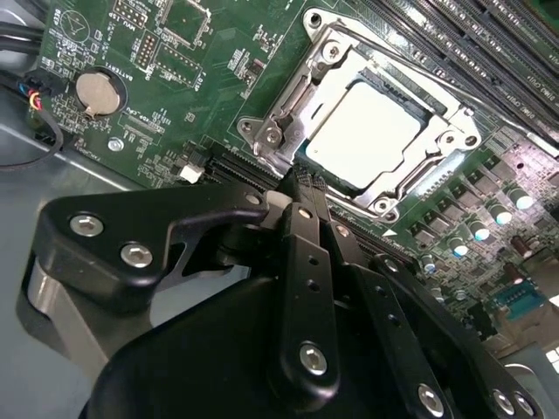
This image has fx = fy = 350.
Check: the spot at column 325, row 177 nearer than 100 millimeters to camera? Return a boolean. false
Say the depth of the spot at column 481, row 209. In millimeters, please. The spot at column 481, row 209 sits about 190 millimeters away.
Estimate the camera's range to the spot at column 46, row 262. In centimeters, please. Around 6.7 centimeters.
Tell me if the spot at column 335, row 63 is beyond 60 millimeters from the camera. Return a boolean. true
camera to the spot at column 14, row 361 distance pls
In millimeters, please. Maybe 218 millimeters.
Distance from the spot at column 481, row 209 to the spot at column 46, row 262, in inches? Close to 7.9 inches.
